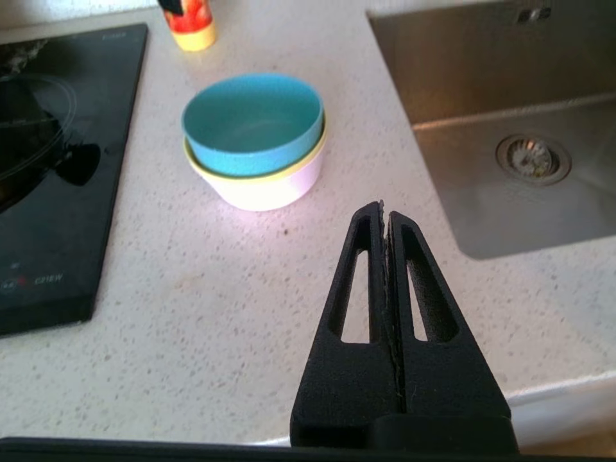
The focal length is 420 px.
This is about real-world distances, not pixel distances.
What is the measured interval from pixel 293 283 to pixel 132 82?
0.344m

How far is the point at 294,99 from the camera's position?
37.3 cm

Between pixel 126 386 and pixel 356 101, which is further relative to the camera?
pixel 356 101

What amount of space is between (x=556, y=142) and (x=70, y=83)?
0.686 meters

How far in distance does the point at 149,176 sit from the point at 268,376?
9.59 inches

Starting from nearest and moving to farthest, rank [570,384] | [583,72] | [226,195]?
[570,384] < [226,195] < [583,72]

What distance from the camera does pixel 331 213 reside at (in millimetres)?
362

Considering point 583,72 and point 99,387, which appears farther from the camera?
point 583,72

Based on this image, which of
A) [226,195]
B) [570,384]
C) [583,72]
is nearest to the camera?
[570,384]

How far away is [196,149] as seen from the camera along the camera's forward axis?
0.332m

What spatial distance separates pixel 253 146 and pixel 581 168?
0.504 metres

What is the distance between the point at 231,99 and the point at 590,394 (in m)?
0.367

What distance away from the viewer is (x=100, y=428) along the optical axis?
0.291 meters

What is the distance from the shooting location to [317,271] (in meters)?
0.333

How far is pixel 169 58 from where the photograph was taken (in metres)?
0.537

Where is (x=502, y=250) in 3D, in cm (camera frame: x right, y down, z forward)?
(25.9, 2.6, 53.3)

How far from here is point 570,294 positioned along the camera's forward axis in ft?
0.935

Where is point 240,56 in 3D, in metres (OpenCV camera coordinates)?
(-0.081, -0.213, 0.519)

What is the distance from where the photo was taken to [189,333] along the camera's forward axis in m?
0.322

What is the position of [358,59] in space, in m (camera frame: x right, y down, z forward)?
(0.059, -0.197, 0.478)

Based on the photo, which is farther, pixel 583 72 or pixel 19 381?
pixel 583 72

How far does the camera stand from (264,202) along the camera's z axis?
0.360 metres

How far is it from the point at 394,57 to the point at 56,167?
0.457m
